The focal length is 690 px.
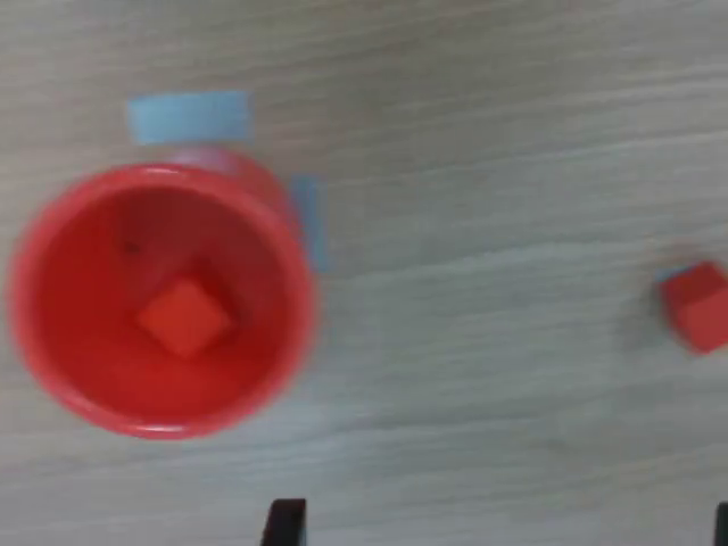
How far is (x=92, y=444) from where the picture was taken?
1.059 ft

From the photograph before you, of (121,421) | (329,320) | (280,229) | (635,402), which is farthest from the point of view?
(635,402)

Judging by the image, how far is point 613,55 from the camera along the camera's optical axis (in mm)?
265

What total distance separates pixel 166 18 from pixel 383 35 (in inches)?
3.13

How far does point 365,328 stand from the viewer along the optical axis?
0.305m

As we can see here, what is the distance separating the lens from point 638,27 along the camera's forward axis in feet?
0.860

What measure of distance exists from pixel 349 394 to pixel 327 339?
0.097ft

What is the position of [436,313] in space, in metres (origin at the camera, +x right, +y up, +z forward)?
(0.032, -0.017, 0.303)

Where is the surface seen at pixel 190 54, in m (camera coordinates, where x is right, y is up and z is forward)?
(-0.064, 0.082, 0.260)

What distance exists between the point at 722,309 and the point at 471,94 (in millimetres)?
130

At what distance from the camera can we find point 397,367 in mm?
313

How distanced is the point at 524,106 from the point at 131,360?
179 millimetres

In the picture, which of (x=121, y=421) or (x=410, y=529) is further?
(x=410, y=529)

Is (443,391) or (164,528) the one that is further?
(164,528)

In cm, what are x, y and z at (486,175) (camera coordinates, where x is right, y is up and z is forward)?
(5.0, 4.0, 28.1)

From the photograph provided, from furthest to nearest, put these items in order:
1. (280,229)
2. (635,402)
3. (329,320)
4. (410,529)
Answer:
(410,529), (635,402), (329,320), (280,229)

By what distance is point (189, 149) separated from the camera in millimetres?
270

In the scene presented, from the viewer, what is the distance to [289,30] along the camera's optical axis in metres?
0.258

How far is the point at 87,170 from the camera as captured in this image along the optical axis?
0.275 m

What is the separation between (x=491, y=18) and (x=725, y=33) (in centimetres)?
8.9

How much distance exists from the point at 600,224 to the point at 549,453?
0.114m

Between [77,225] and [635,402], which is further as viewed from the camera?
[635,402]

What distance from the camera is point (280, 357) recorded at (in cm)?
22.8
